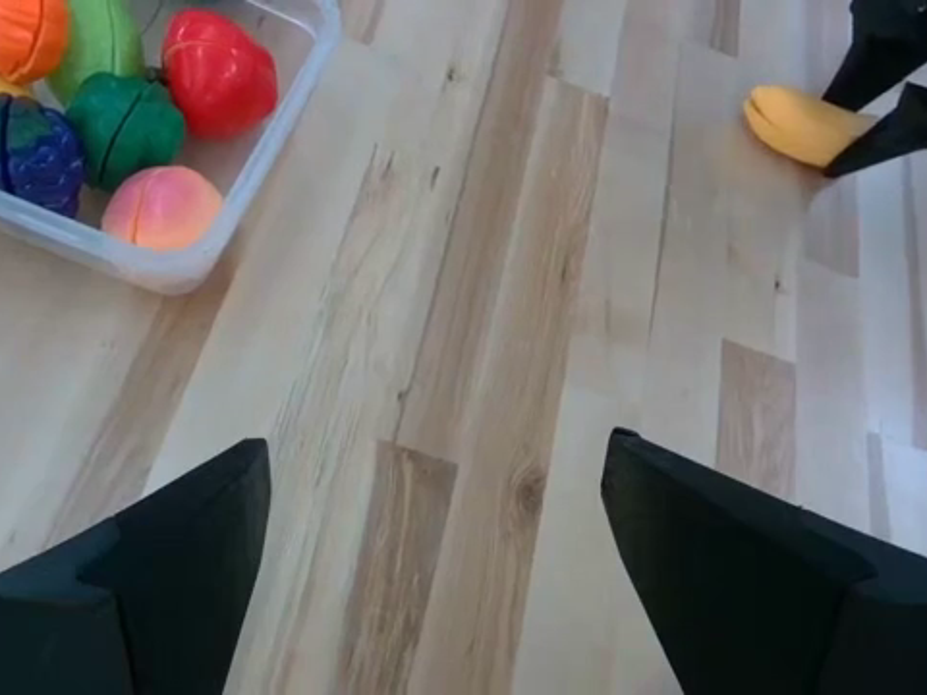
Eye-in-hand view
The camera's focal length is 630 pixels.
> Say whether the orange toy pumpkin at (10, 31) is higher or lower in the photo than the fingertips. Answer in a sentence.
In the photo, the orange toy pumpkin at (10, 31) appears higher than the fingertips.
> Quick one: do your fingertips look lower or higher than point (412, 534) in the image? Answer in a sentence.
In the image, the fingertips appear higher than point (412, 534).
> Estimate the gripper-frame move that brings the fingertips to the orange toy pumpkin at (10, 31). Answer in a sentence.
Reaching the orange toy pumpkin at (10, 31) means the fingers travel 16.2 centimeters to the left, 9.4 centimeters up and 19.1 centimeters forward.
